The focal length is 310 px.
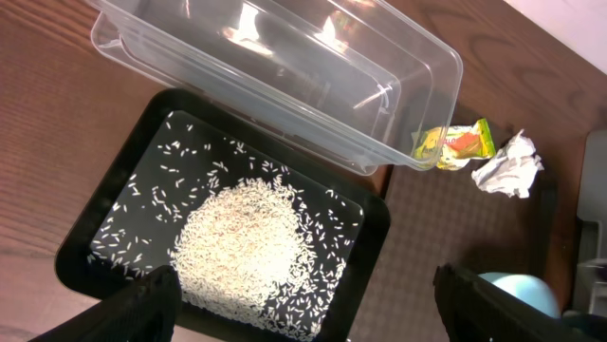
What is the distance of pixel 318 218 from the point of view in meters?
0.35

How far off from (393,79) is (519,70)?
269 millimetres

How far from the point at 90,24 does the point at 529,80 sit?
614 millimetres

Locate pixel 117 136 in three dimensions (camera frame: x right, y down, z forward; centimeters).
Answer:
(-17.9, -3.3, 29.0)

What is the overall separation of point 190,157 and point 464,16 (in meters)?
0.45

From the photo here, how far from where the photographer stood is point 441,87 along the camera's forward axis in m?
0.32

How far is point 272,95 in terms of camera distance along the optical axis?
9.68 inches

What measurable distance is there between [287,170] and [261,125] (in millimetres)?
57

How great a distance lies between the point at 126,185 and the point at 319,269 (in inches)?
8.49

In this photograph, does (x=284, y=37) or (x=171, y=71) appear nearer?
(x=171, y=71)

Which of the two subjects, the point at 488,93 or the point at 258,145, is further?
the point at 488,93

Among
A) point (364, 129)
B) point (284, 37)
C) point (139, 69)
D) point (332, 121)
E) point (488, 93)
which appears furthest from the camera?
point (488, 93)

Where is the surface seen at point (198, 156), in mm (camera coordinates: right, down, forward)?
(-109, -15, 312)

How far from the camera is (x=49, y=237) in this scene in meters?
0.27

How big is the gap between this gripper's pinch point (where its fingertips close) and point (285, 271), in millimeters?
251

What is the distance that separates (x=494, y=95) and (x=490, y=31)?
0.10 m

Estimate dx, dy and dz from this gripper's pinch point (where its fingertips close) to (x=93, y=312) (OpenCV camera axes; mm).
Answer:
(-45, -3, -30)

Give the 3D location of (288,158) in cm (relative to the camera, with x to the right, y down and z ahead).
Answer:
(-1.9, -1.4, 34.1)

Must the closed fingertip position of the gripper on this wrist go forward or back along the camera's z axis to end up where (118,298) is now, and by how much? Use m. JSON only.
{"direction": "back", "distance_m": 0.023}

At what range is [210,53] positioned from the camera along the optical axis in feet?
1.07

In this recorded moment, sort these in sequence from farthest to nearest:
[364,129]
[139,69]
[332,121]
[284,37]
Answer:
[364,129]
[284,37]
[139,69]
[332,121]

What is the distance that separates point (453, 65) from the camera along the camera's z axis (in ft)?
1.02

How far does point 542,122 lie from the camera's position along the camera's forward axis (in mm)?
508

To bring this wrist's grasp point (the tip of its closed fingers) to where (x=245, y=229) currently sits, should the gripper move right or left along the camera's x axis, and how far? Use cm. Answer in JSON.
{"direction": "left", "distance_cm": 6.3}

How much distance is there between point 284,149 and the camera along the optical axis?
337 millimetres

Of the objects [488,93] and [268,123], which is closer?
[268,123]

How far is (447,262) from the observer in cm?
41.3
